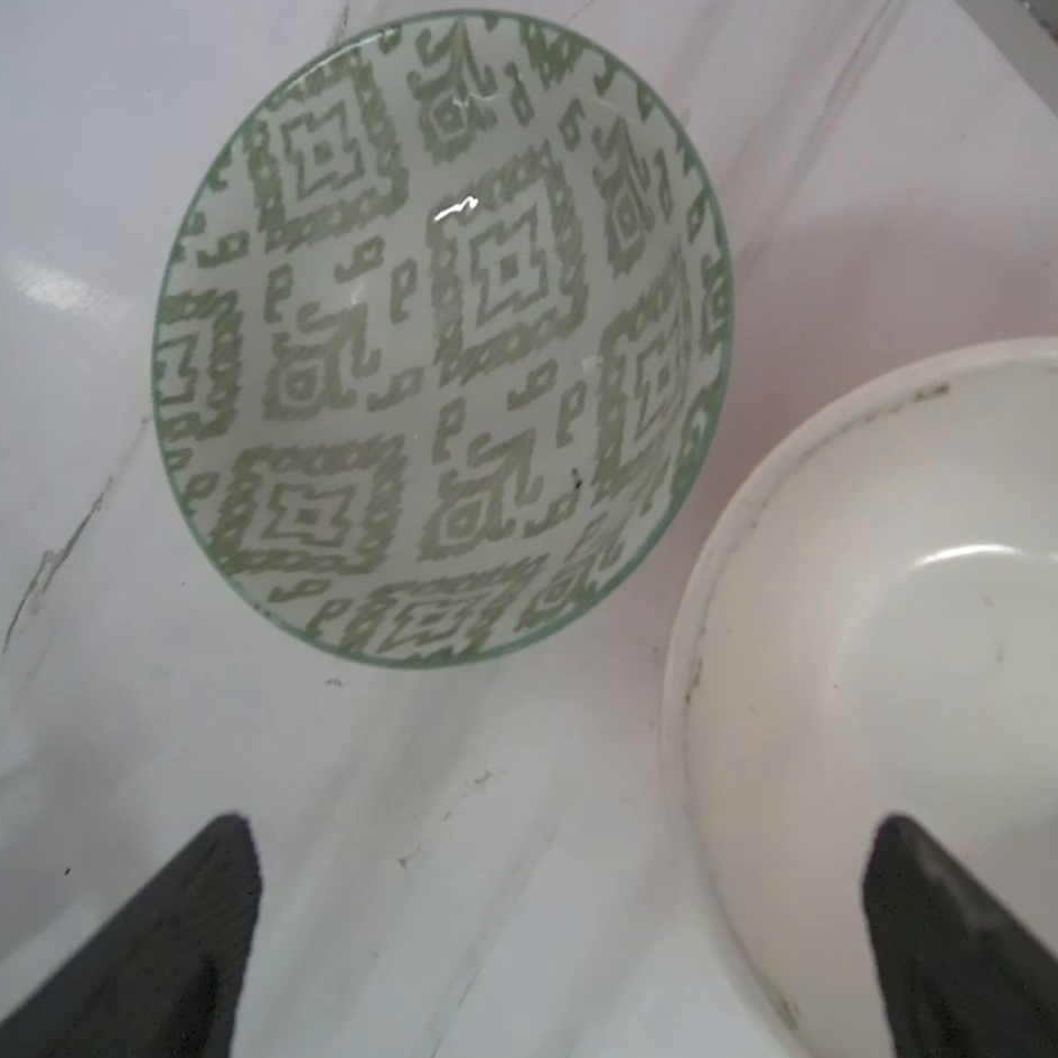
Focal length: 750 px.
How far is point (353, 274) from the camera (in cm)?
18.7
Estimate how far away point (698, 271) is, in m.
0.14
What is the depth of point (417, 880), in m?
0.19
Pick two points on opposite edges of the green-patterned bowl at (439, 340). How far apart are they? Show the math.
Physical size ≈ 11.8 cm
Edges: (428, 668), (456, 12)
Apparent size = √((456 - 428)² + (668 - 12)²) = 657 px
